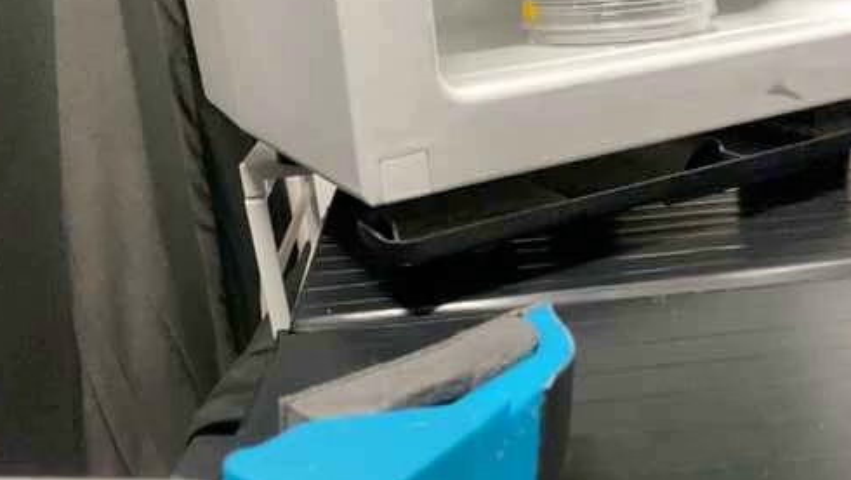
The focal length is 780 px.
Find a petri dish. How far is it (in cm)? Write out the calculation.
Position in the image: (617, 11)
Edges: (521, 20), (716, 9)
Apparent size = √((716 - 521)² + (20 - 9)²) = 195 px
True size ≈ 9.1 cm
Distance from the camera = focal length × true size / apparent size = 780 × 9.1 / 195 = 36.4 cm
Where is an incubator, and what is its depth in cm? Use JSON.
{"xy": [327, 47], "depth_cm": 27.3}
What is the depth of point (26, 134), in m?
0.738
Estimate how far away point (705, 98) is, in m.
0.331
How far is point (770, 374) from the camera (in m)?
0.221
